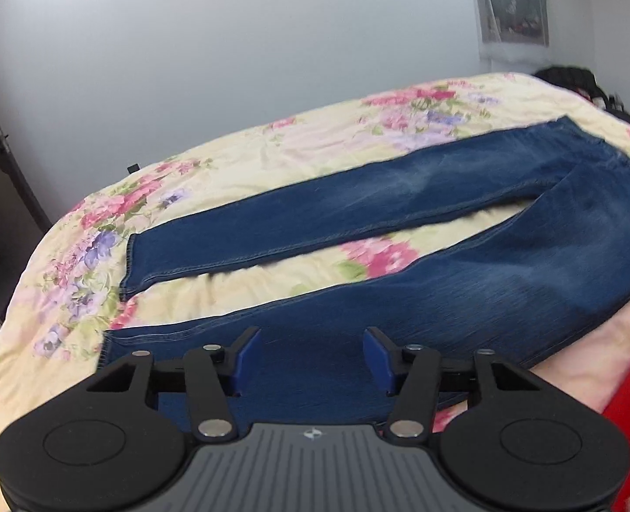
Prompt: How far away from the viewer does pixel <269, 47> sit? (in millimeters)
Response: 1597 mm

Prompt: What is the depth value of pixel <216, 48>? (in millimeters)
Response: 1537 mm

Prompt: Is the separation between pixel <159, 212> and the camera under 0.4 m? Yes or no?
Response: no

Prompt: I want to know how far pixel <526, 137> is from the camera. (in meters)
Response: 0.551 m

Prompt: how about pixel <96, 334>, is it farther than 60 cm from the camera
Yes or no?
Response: no

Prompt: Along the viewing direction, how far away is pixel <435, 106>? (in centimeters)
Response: 73.7 cm

